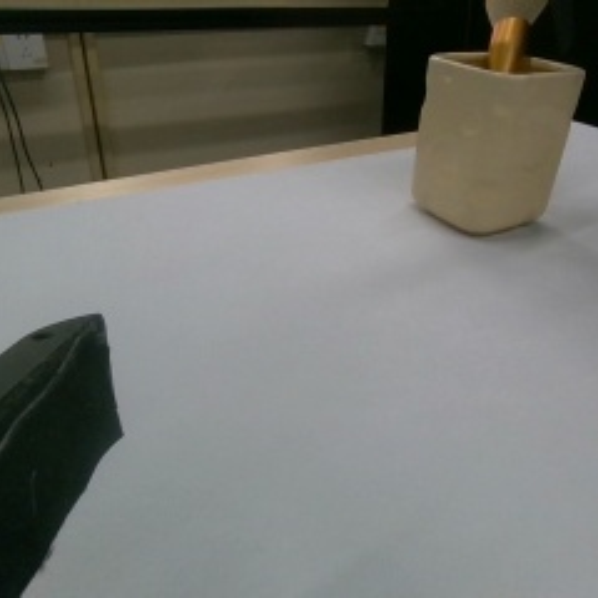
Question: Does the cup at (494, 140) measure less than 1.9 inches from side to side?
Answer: Nope.

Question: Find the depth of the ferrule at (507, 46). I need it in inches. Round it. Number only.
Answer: 13

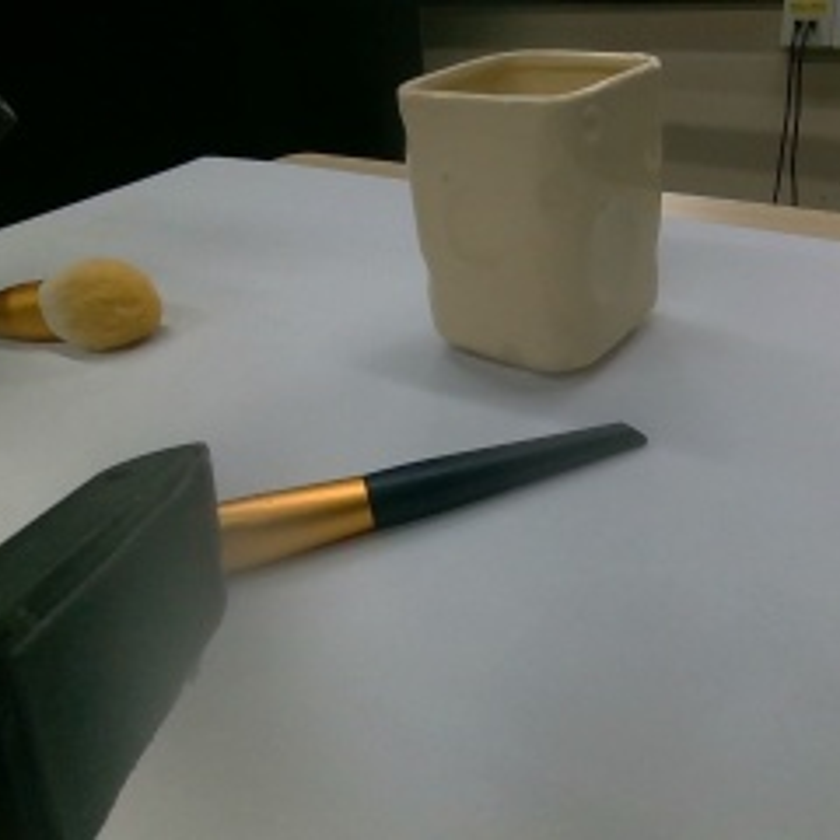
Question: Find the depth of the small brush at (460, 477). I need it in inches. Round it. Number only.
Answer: 10

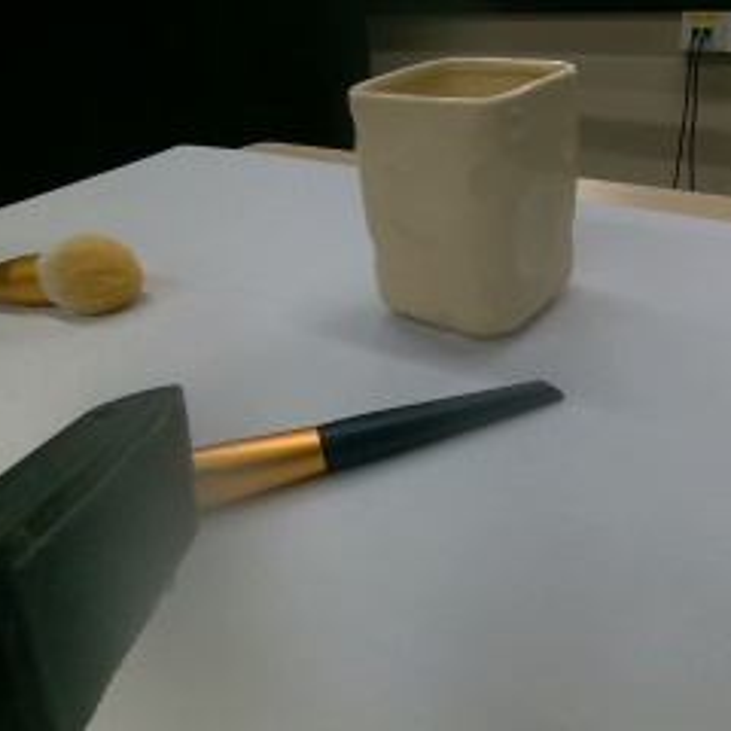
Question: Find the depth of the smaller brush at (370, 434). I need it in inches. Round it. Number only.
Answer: 10

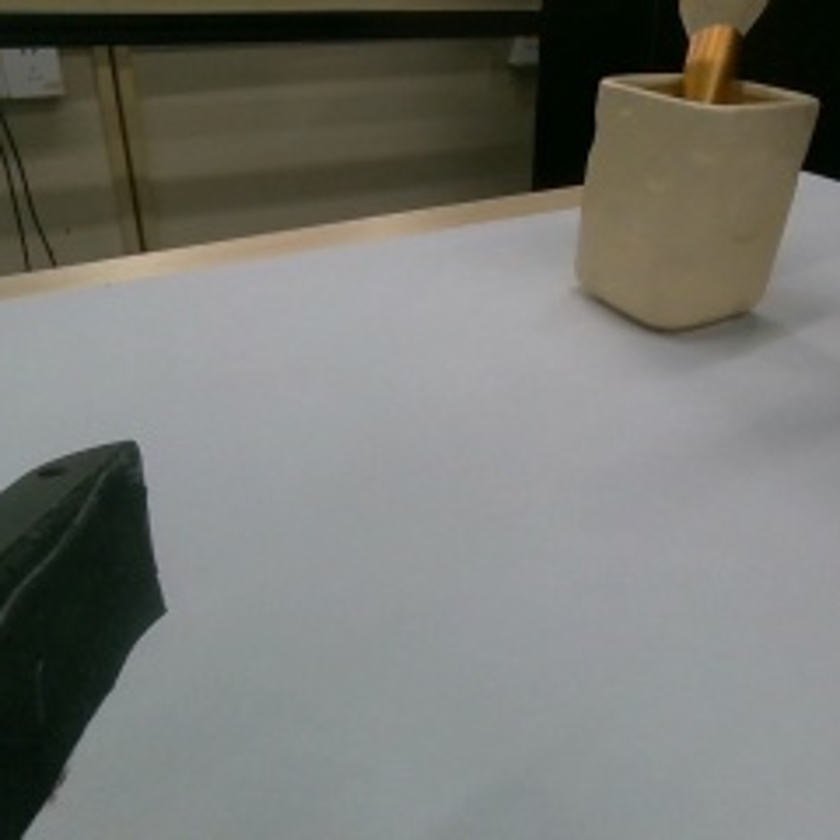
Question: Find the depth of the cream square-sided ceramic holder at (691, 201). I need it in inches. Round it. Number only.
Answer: 13

